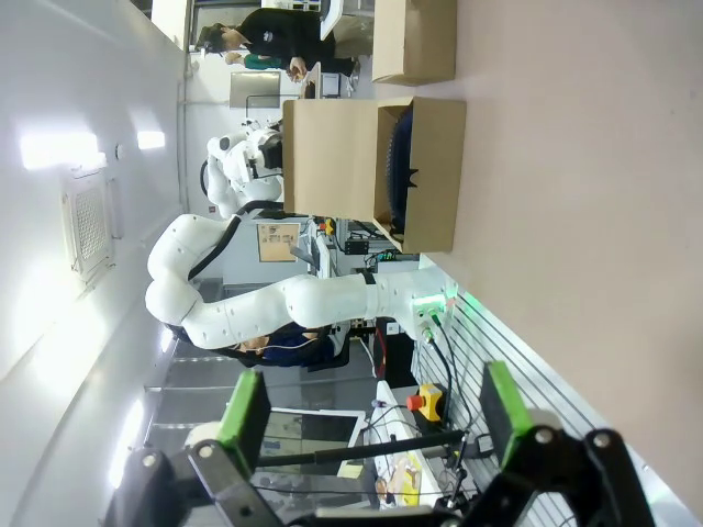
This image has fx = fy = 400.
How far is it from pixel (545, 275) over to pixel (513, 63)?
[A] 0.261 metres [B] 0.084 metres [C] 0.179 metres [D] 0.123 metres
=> A
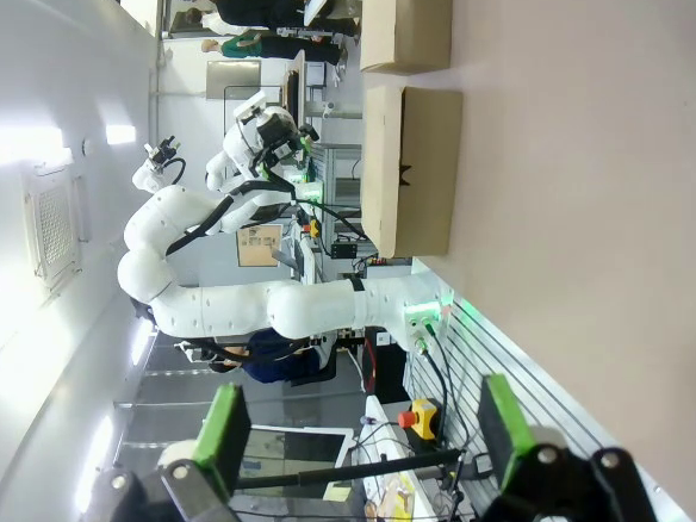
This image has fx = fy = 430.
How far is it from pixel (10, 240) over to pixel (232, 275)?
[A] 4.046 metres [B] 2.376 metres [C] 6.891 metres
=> A
